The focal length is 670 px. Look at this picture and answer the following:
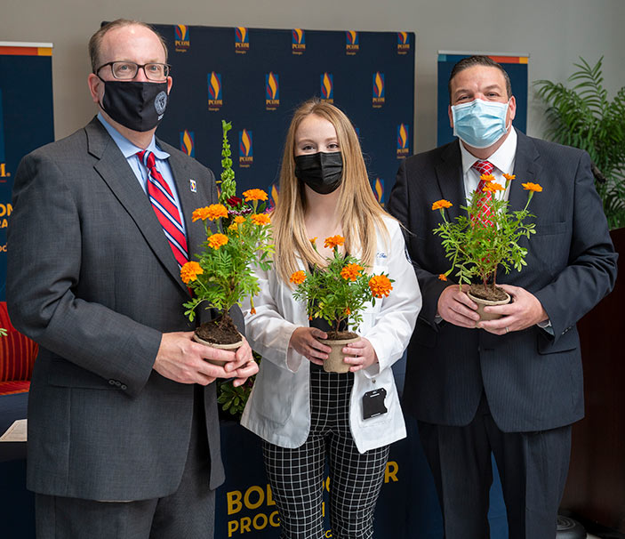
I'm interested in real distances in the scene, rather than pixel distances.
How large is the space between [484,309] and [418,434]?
38.4 inches

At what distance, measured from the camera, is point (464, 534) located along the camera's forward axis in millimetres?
2383

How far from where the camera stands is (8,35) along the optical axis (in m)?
5.23

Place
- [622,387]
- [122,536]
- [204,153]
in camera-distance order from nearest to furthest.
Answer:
[122,536] → [622,387] → [204,153]

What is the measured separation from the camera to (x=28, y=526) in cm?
229

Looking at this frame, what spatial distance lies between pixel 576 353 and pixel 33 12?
490 centimetres

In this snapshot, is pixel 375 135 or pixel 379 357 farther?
pixel 375 135

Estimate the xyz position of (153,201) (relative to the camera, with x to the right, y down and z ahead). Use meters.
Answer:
(-0.43, -0.18, 1.79)

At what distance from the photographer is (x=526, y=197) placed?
2262mm

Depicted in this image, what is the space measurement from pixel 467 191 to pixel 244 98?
352 cm

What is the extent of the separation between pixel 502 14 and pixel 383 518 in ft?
17.5

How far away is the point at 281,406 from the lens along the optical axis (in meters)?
2.13

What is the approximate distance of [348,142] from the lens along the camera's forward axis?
2203 mm

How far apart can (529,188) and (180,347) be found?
1141mm

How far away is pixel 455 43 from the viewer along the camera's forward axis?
636cm

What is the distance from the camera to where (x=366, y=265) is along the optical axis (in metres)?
2.02

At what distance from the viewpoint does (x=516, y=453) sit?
89.8 inches

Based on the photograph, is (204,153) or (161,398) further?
(204,153)

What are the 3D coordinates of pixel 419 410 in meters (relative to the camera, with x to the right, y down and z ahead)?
(0.38, 0.50, 2.36)

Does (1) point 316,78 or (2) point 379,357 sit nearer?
(2) point 379,357

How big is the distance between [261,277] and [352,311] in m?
0.39

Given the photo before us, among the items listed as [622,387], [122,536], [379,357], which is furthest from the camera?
[622,387]

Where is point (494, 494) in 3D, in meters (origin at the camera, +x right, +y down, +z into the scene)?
(0.82, 1.02, 3.02)
